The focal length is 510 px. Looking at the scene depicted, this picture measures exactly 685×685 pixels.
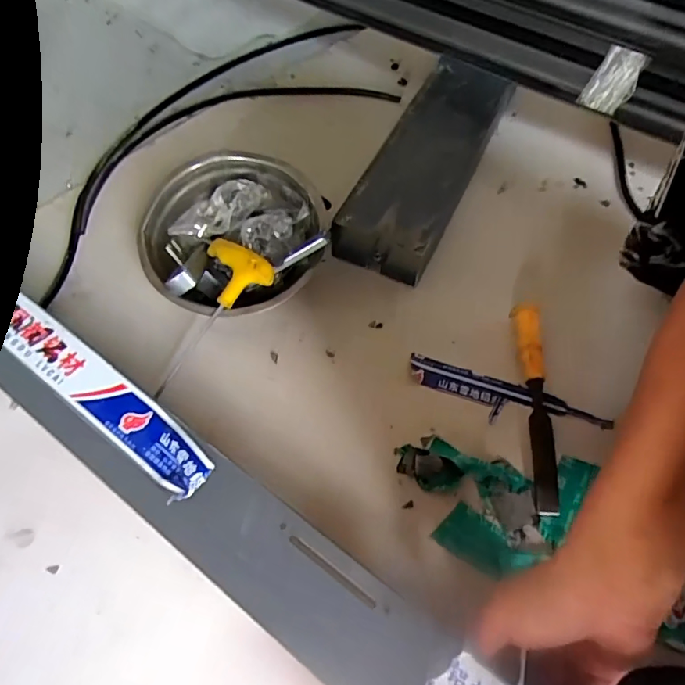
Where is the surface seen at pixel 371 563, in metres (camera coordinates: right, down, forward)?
(0.023, 0.174, 0.398)

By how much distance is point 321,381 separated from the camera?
48.8 cm

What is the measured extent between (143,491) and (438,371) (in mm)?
287

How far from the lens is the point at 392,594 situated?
317mm

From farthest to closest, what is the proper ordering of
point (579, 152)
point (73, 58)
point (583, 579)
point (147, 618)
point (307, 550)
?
point (73, 58), point (579, 152), point (147, 618), point (307, 550), point (583, 579)

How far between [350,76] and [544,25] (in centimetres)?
26.5

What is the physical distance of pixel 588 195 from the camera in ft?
2.077

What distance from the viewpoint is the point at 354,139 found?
72.5cm

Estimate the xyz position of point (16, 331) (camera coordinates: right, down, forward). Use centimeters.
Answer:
(-26.1, -0.8, 40.5)

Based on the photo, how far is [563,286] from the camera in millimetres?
572

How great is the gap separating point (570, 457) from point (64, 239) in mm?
562

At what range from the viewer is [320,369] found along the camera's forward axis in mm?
495

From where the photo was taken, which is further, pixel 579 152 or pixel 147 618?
pixel 579 152

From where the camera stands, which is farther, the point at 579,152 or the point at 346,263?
the point at 579,152

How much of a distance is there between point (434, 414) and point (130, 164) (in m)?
0.471

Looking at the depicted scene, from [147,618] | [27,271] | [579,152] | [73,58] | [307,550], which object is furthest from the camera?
[73,58]

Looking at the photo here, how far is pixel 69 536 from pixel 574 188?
0.663 m

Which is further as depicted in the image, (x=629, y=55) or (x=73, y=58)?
(x=73, y=58)

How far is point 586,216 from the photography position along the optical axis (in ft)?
2.038

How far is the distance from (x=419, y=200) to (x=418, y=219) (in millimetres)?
23

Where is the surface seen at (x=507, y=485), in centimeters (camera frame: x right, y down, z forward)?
(14.2, 12.4, 43.7)

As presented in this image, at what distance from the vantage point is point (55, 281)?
1.755 feet

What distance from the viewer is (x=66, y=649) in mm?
374
